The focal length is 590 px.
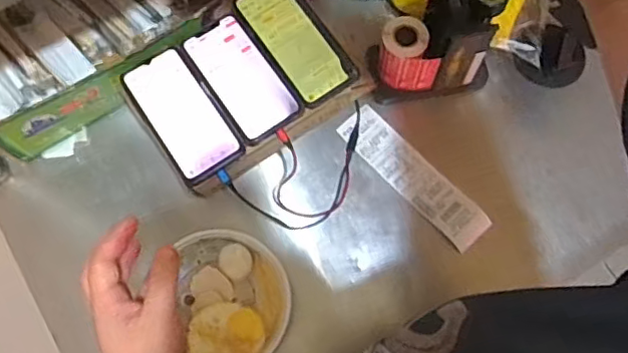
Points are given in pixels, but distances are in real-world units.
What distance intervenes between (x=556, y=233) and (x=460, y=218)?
11.7 cm

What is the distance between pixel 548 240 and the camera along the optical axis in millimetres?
701

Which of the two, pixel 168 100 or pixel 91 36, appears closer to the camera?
pixel 168 100

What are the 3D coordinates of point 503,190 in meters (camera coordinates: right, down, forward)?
(0.235, 0.017, 0.730)

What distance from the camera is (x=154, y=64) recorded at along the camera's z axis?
26.15 inches

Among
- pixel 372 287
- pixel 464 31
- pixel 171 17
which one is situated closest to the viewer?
pixel 464 31

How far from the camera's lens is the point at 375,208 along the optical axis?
2.317 ft

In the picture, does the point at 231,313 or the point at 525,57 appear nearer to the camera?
the point at 231,313

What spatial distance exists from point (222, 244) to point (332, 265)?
13.5 cm

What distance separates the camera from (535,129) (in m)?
0.75

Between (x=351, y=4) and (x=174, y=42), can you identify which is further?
(x=351, y=4)

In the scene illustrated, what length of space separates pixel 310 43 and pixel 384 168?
0.583ft

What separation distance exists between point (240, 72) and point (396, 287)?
30.6cm

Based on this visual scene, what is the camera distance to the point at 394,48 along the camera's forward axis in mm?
667

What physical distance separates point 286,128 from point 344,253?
16.6cm

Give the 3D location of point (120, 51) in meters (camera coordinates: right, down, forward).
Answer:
(-0.246, -0.159, 0.750)

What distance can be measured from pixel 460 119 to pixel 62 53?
503 mm

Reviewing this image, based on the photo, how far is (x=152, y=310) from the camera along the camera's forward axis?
40.4cm

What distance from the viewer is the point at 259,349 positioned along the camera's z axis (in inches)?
24.79

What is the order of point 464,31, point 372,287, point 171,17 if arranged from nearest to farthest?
1. point 464,31
2. point 372,287
3. point 171,17

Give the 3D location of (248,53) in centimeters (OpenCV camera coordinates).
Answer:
(-7.5, -14.0, 66.8)

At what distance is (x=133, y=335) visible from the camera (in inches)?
15.83

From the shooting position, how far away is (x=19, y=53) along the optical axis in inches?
27.69
